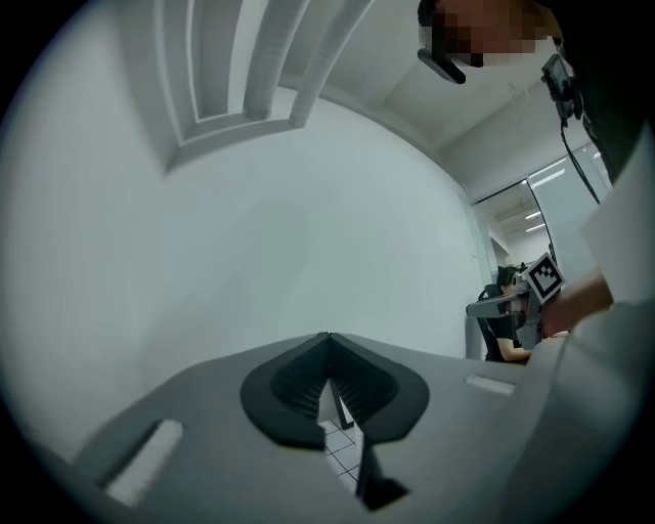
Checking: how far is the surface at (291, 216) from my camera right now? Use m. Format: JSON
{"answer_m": 0.541}
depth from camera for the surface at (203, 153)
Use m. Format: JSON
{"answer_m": 0.451}
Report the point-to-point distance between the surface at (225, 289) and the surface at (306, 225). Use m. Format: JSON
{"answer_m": 0.343}
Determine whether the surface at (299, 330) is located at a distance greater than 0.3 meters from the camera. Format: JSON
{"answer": true}
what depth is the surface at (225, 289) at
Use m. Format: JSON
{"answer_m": 0.399}
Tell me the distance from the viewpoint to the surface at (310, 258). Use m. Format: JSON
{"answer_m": 0.533}
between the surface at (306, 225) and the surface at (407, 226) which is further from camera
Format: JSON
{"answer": "surface at (407, 226)"}
